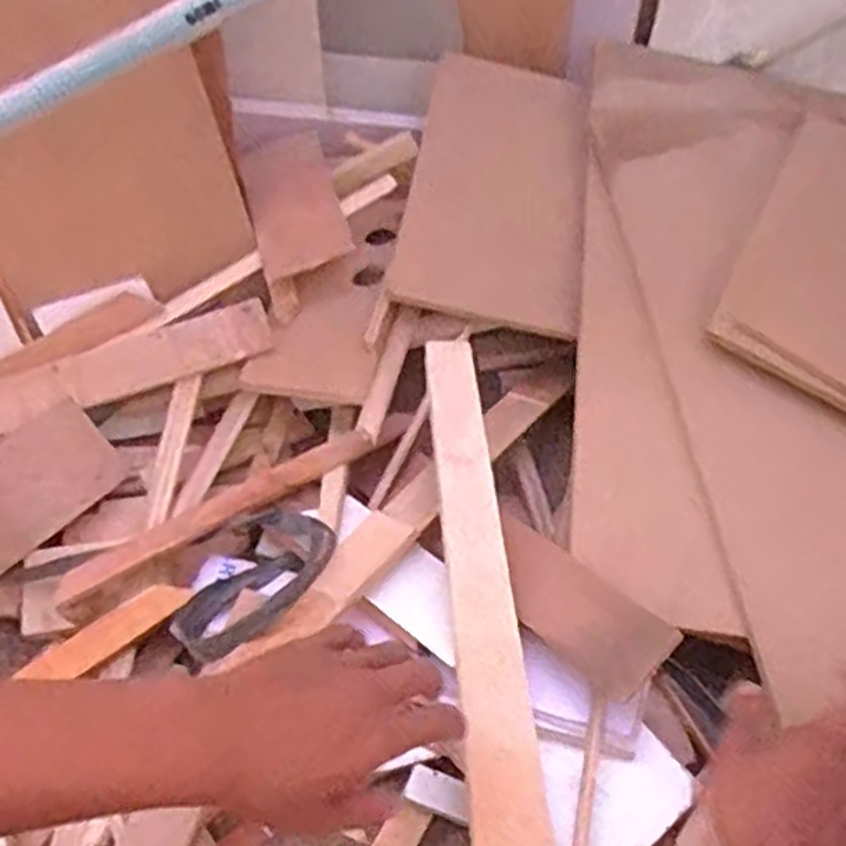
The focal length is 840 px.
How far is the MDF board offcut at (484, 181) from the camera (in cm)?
76.9
